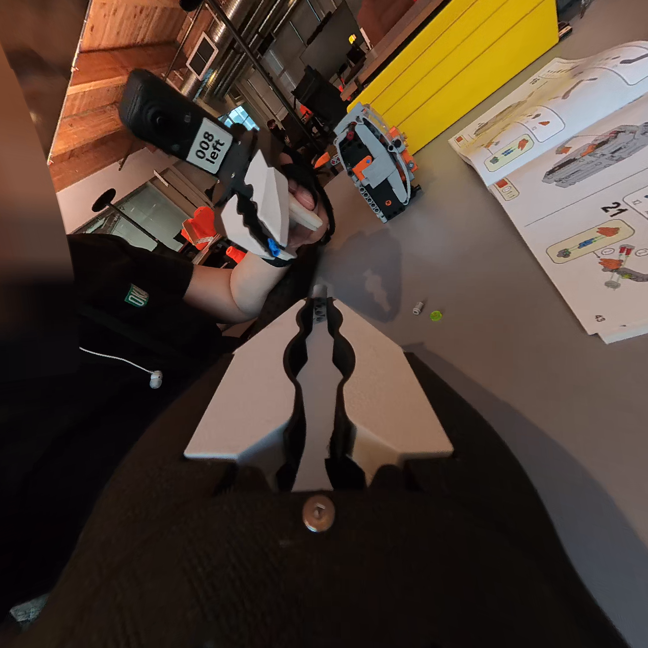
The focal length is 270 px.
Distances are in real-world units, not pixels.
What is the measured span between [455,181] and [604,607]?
1.099 feet

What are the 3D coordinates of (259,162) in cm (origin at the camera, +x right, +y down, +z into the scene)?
(-4.9, -12.3, 20.7)

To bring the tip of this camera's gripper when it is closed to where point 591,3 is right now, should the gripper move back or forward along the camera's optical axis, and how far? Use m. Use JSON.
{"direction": "forward", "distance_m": 0.185}

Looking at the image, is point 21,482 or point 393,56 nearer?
point 21,482

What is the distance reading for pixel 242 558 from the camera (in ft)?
0.147

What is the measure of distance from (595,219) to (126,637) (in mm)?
254

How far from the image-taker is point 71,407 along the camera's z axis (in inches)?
10.33

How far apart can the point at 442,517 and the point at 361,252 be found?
33.3 cm

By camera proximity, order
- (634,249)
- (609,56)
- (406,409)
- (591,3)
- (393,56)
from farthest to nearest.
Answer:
(393,56) → (591,3) → (609,56) → (634,249) → (406,409)

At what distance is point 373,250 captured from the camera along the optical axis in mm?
338

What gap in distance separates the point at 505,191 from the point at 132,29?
22.423 feet

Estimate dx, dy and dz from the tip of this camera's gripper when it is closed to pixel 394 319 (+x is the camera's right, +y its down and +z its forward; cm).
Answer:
(6.3, 0.9, 8.1)

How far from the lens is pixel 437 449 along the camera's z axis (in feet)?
0.213

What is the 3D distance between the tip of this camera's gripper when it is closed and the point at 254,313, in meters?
0.360

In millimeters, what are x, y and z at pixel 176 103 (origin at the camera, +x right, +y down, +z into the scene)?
(-117, -175, 215)

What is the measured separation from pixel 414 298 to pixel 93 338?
1.142 ft

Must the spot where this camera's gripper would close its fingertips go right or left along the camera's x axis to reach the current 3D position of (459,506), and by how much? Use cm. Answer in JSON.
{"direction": "right", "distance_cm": 2.9}

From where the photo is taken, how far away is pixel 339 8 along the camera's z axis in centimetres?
450.7

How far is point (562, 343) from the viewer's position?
13.9 cm

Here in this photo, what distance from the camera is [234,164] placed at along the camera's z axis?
24.4 centimetres

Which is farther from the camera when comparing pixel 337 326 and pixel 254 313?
pixel 254 313

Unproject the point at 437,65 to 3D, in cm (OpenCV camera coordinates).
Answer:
(14.9, -33.8, 35.6)

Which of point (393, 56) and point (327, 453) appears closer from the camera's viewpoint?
point (327, 453)

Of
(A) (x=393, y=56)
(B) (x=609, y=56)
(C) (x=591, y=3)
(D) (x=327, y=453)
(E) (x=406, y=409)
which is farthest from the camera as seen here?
(A) (x=393, y=56)

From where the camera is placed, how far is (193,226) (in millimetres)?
2972

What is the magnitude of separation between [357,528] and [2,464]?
1.067 feet

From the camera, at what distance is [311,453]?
209 millimetres
